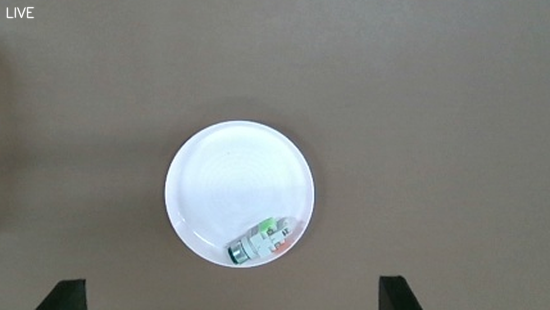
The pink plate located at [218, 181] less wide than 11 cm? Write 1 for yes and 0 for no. 0
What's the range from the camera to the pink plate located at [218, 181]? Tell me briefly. Close to 62.9 cm.
